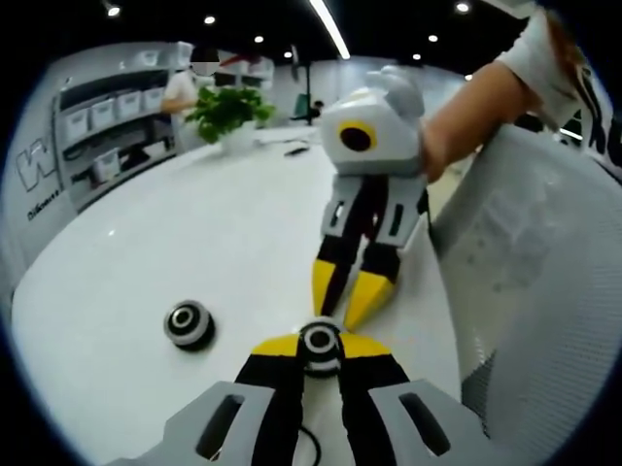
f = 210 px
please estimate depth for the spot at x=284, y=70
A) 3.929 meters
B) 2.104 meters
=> A
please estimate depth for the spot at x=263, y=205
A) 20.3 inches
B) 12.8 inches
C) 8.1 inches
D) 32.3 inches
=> B
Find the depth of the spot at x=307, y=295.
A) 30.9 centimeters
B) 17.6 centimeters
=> B
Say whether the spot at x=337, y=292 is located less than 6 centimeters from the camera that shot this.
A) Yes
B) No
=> B
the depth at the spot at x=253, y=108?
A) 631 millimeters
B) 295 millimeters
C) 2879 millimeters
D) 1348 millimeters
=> A
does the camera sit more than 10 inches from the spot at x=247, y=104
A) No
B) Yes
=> B
